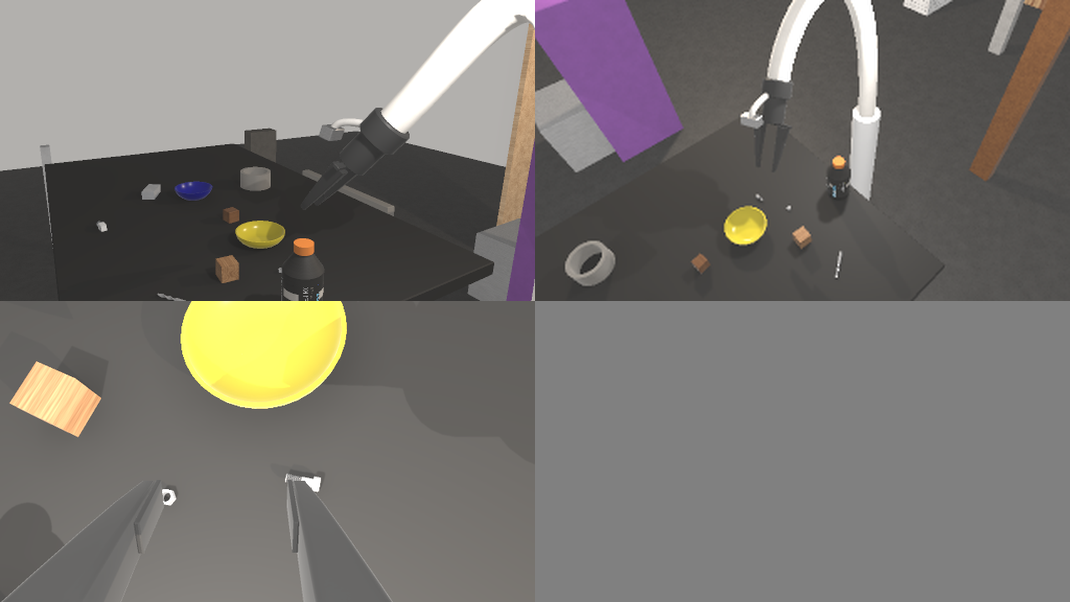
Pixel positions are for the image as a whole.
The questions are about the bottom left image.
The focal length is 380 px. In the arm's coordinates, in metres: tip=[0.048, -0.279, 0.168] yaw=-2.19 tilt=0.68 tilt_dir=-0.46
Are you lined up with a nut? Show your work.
Nut: pixel (171, 498)
Where the gripper would land, going straight down: (264, 522)
Error right in the picture ≈ -0.060 m
Error up in the picture ≈ 0.015 m
Picture right, in the arm's axes = (cos(yaw), sin(yaw)) = (cos(-2.19), sin(-2.19)) = (-0.580, -0.814)
Picture up, in the arm's axes = (-sin(yaw), cos(yaw)) = (0.814, -0.580)
Move = error right × picture right + error up × picture up = -0.060 × (-0.580, -0.814) + 0.015 × (0.814, -0.580) = (0.047, 0.040) m
Goal = tip + move = (0.048, -0.279) + (0.047, 0.040) = (0.095, -0.239) m
Distance to move = √(0.047² + 0.040²) = 0.062 m
Lined up (within 0.02 m)? 0.062 ≥ 0.02, so no
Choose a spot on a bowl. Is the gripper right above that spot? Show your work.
Bowl: pixel (262, 347)
Where the gripper would land, going straight down: (264, 522)
Error right in the picture ≈ -0.001 m
Error up in the picture ≈ 0.122 m
Picture right, in the arm's axes = (cos(yaw), sin(yaw)) = (cos(-2.19), sin(-2.19)) = (-0.580, -0.814)
Picture up, in the arm's axes = (-sin(yaw), cos(yaw)) = (0.814, -0.580)
Move = error right × picture right + error up × picture up = -0.001 × (-0.580, -0.814) + 0.122 × (0.814, -0.580) = (0.100, -0.070) m
Goal = tip + move = (0.048, -0.279) + (0.100, -0.070) = (0.148, -0.349) m
Distance to move = √(0.100² + (-0.070)²) = 0.122 m
Lined up (within 0.02 m)? 0.122 ≥ 0.02, so no
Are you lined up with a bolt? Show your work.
Bolt: pixel (310, 481)
Where the gripper would land, going straight down: (264, 522)
Error right in the picture ≈ 0.031 m
Error up in the picture ≈ 0.024 m
Picture right, in the arm's axes = (cos(yaw), sin(yaw)) = (cos(-2.19), sin(-2.19)) = (-0.580, -0.814)
Picture up, in the arm's axes = (-sin(yaw), cos(yaw)) = (0.814, -0.580)
Move = error right × picture right + error up × picture up = 0.031 × (-0.580, -0.814) + 0.024 × (0.814, -0.580) = (0.002, -0.039) m
Goal = tip + move = (0.048, -0.279) + (0.002, -0.039) = (0.050, -0.318) m
Distance to move = √(0.002² + (-0.039)²) = 0.039 m
Lined up (within 0.02 m)? 0.039 ≥ 0.02, so no
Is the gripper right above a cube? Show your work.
Cube: pixel (56, 399)
Where the gripper would land, going straight down: (264, 522)
Error right in the picture ≈ -0.131 m
Error up in the picture ≈ 0.076 m
Picture right, in the arm's axes = (cos(yaw), sin(yaw)) = (cos(-2.19), sin(-2.19)) = (-0.580, -0.814)
Picture up, in the arm's axes = (-sin(yaw), cos(yaw)) = (0.814, -0.580)
Move = error right × picture right + error up × picture up = -0.131 × (-0.580, -0.814) + 0.076 × (0.814, -0.580) = (0.138, 0.063) m
Goal = tip + move = (0.048, -0.279) + (0.138, 0.063) = (0.186, -0.216) m
Distance to move = √(0.138² + 0.063²) = 0.152 m
Lined up (within 0.02 m)? 0.152 ≥ 0.02, so no
